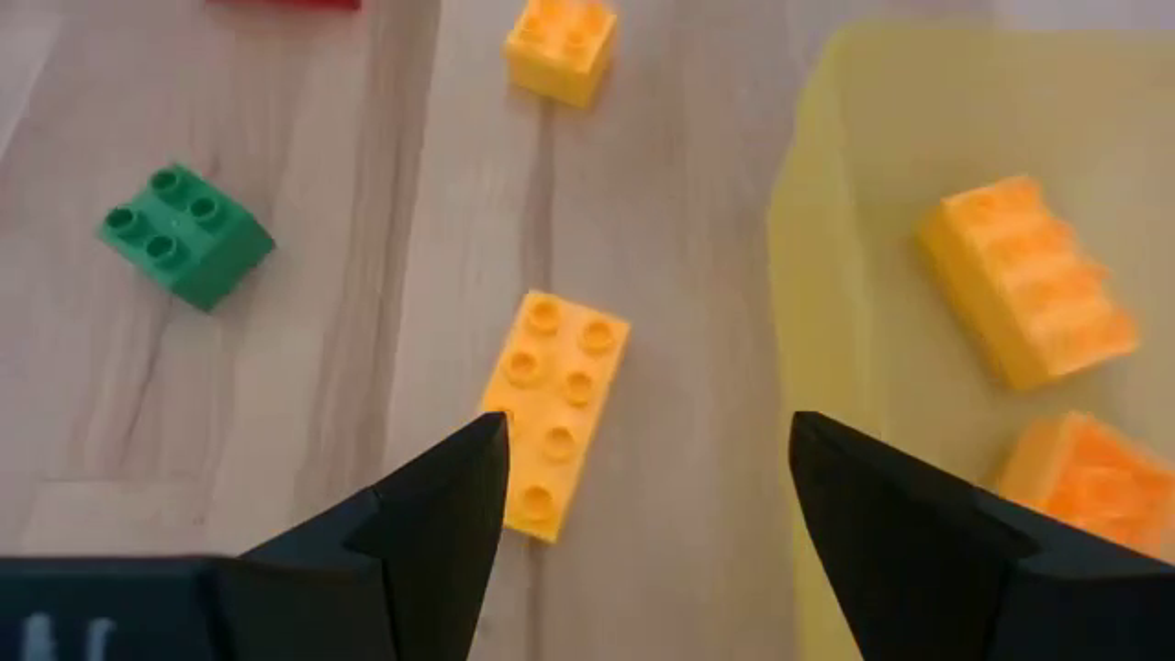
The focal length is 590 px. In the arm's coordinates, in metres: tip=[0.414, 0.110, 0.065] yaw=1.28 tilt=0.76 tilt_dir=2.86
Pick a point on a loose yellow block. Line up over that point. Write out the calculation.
Loose yellow block: at (557, 414)
Going straight down, the gripper lands at: (628, 487)
Error right in the image ≈ -0.019 m
Error up in the image ≈ 0.016 m
Image right, in the arm's axes = (cos(yaw), sin(yaw)) = (cos(1.28), sin(1.28)) = (0.287, 0.958)
Image up, in the arm's axes = (-sin(yaw), cos(yaw)) = (-0.958, 0.287)
Move = error right × image right + error up × image up = -0.019 × (0.287, 0.958) + 0.016 × (-0.958, 0.287) = (-0.021, -0.014) m
Goal = tip + move = (0.414, 0.110) + (-0.021, -0.014) = (0.393, 0.096) m
Length of the move = √((-0.021)² + (-0.014)²) = 0.025 m
Lined up to begin with (within 0.02 m)? 0.025 ≥ 0.02, so no
